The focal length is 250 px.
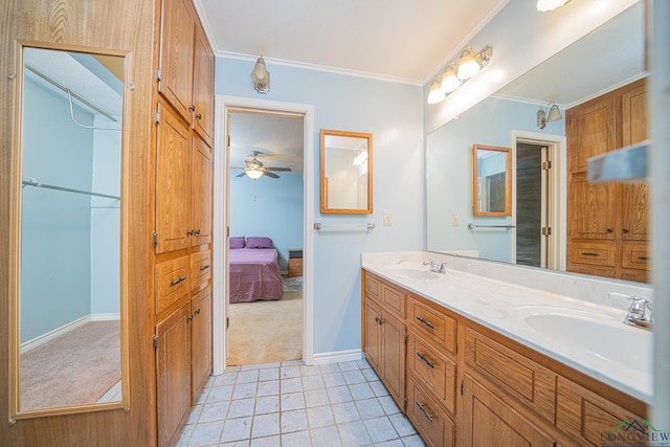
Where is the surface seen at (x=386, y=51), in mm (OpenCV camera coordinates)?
(384, -1273, 1887)

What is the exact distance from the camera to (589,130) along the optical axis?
1075 mm

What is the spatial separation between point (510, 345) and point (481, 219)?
3.48 feet

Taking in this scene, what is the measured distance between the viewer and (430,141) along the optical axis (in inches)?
85.2

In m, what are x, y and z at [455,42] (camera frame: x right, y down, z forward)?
(0.85, -1.28, 1.80)

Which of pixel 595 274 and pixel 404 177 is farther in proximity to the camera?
pixel 404 177

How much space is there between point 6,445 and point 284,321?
2111 mm

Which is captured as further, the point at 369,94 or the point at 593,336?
the point at 369,94

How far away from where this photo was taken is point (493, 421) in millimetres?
888

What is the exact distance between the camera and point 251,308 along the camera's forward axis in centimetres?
344

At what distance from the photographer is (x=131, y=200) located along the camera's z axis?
3.42 ft

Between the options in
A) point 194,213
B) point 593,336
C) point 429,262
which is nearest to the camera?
point 593,336

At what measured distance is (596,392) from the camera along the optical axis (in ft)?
2.10

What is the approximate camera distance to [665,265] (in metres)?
0.26

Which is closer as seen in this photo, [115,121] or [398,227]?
[115,121]

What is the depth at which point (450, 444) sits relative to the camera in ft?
3.54

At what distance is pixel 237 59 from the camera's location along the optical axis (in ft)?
6.41

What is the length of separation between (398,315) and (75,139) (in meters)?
1.81

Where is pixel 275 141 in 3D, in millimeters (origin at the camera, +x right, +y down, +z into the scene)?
(-887, -1224, 3812)

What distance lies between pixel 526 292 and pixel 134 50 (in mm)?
2078

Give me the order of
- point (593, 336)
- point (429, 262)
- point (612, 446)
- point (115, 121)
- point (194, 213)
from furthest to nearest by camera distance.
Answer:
point (429, 262) → point (194, 213) → point (115, 121) → point (593, 336) → point (612, 446)

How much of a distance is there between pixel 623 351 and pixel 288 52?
7.88 ft

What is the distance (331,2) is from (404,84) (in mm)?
963
